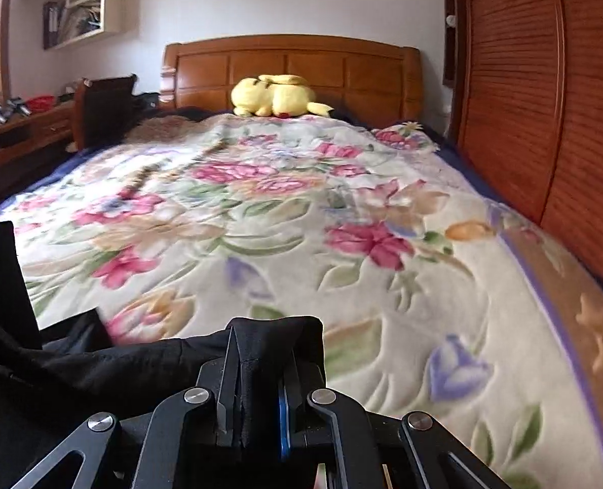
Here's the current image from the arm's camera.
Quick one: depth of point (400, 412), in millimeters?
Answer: I'd say 219 millimeters.
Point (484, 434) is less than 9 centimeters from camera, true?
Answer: No
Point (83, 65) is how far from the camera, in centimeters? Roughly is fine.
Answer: Looks like 139 centimeters.
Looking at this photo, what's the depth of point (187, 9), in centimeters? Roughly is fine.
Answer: 130 centimeters, roughly.
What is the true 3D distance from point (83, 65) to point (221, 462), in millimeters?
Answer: roughly 2183 millimeters
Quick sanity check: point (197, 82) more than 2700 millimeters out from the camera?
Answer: No
